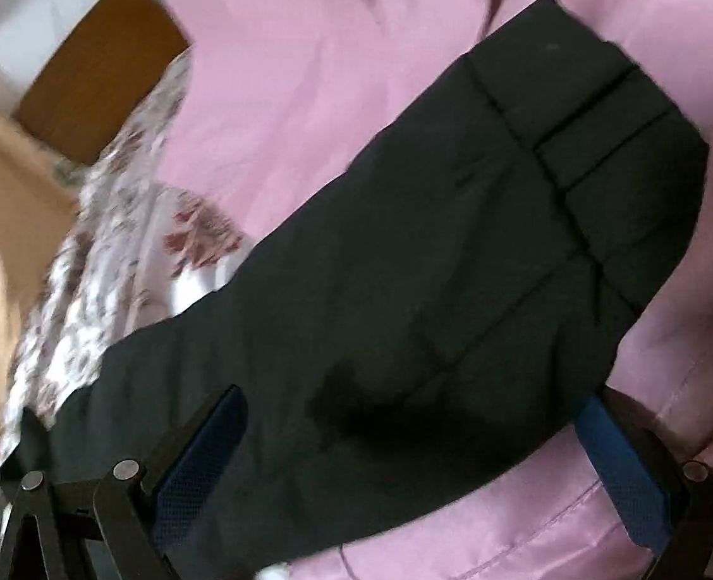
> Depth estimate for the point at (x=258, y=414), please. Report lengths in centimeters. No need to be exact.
It's 17 cm away.
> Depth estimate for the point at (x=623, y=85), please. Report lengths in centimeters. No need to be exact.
It's 10 cm away.
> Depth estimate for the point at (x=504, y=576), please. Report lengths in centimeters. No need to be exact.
It's 9 cm away.
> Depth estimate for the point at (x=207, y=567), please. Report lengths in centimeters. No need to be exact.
It's 15 cm away.
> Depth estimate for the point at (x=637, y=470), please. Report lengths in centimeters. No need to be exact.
It's 6 cm away.
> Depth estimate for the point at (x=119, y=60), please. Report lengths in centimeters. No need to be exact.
It's 108 cm away.
